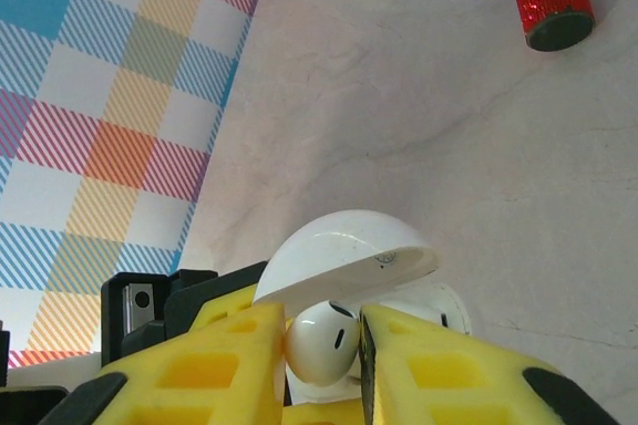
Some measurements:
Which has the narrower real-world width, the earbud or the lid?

earbud

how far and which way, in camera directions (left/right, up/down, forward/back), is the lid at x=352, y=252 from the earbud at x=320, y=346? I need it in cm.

right by 0.7, then up by 1.4, then forward by 1.4

